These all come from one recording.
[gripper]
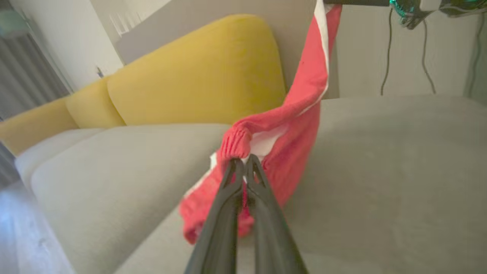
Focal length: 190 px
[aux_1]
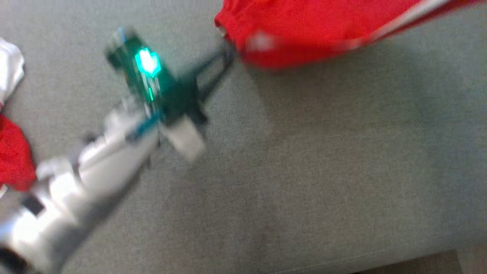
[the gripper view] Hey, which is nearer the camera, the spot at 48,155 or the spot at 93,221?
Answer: The spot at 93,221
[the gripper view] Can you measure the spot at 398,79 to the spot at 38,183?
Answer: About 64.8 inches
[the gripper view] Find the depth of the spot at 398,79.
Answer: About 32.5 inches
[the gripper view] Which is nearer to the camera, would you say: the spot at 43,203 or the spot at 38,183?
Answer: The spot at 43,203
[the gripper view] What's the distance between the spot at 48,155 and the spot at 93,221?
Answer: About 44.0 inches
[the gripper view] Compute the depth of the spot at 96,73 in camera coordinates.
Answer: About 71.5 inches
